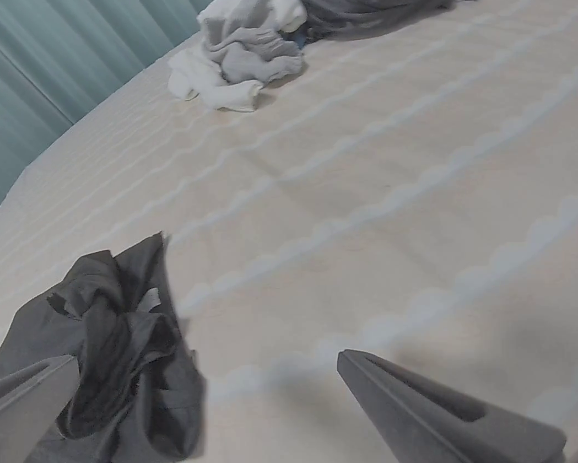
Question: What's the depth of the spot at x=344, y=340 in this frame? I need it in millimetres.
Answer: 161

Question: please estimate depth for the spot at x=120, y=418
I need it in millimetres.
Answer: 150

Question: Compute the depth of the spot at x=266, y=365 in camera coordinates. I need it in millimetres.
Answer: 166

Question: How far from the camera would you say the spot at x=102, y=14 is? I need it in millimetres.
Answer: 1002

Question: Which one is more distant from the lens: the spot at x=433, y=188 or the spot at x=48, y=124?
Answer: spot at x=48, y=124

